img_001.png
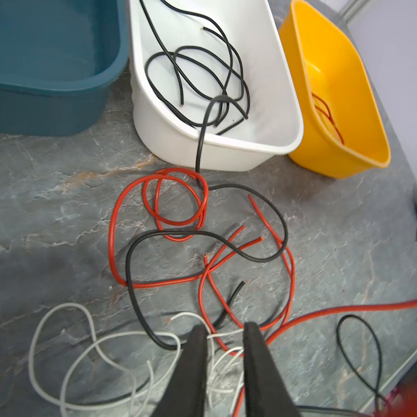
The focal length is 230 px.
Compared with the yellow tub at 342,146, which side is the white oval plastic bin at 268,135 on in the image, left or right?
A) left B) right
A
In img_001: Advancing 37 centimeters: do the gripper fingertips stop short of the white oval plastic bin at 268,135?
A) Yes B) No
B
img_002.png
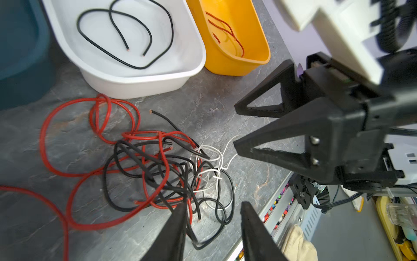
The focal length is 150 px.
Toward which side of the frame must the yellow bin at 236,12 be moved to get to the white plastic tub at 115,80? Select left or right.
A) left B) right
A
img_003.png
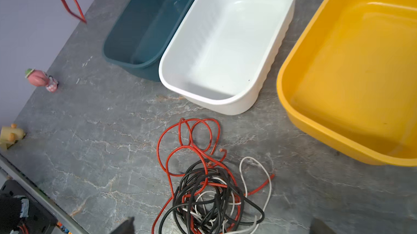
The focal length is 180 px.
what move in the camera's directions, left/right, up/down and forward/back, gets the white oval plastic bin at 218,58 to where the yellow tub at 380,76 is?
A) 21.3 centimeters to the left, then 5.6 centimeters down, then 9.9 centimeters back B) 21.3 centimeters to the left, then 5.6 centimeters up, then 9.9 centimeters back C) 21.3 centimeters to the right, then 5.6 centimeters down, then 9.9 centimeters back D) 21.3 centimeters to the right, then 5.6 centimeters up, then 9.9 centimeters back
C
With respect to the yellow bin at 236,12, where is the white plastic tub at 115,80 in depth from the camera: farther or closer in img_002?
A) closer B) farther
A
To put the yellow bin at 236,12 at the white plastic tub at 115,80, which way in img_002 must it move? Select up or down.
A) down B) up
A
